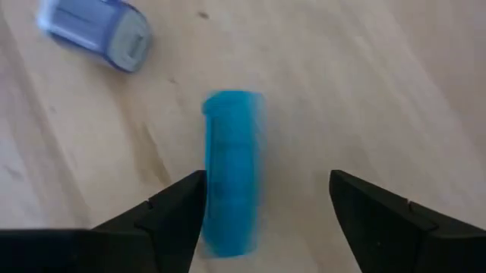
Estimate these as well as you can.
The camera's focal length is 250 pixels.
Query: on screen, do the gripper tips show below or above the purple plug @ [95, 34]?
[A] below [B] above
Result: A
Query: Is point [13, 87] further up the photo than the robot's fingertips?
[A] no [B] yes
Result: B
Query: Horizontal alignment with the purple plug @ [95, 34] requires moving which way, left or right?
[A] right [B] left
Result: B
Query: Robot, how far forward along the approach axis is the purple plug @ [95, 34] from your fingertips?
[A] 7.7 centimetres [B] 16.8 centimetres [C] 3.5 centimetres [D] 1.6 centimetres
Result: D
